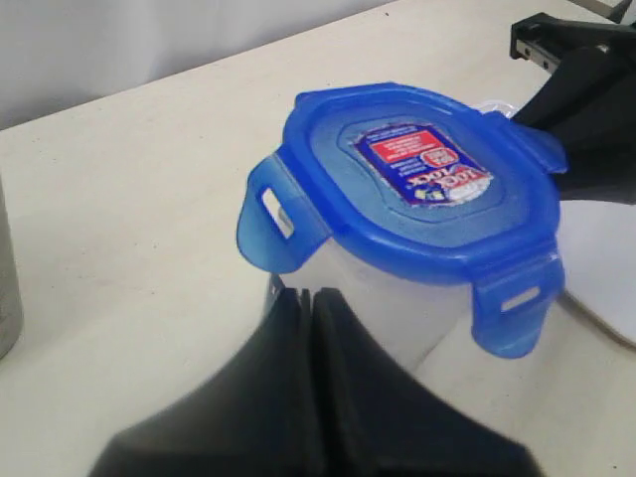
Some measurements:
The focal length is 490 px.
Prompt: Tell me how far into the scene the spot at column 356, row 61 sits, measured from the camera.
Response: Roughly 22.5 in.

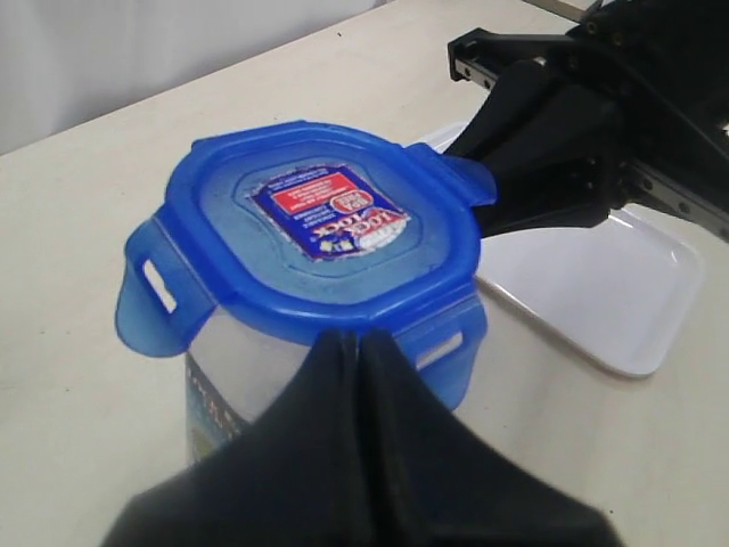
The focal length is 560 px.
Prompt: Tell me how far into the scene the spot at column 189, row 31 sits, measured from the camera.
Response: Roughly 20.6 in.

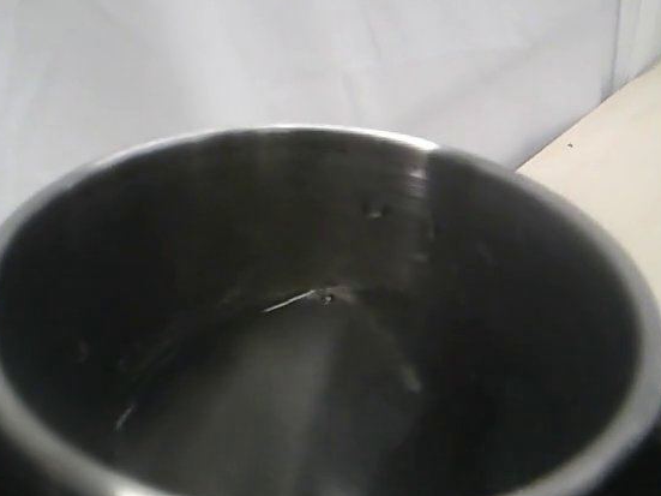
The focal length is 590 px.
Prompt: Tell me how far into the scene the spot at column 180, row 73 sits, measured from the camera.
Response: Roughly 13.9 in.

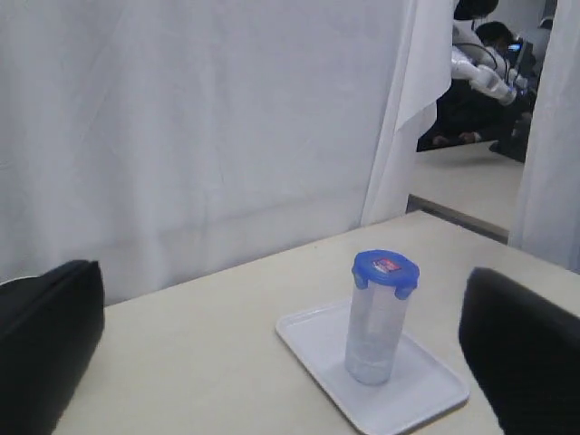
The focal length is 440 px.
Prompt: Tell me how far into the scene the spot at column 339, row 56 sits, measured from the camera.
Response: Roughly 36.8 in.

